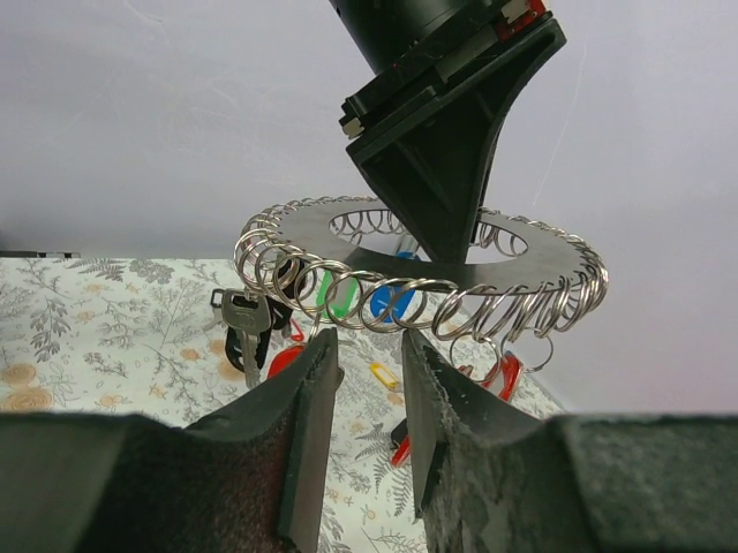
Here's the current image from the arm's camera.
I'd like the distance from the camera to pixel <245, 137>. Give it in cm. I'd say 71.0 cm.
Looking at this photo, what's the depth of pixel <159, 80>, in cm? That's 60.5 cm.
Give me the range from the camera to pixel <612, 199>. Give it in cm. 66.7 cm from the camera.
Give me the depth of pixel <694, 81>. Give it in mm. Its depth is about 578 mm.
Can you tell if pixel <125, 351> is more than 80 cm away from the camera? No.
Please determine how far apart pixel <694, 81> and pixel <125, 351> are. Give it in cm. Best guess: 78.0 cm.
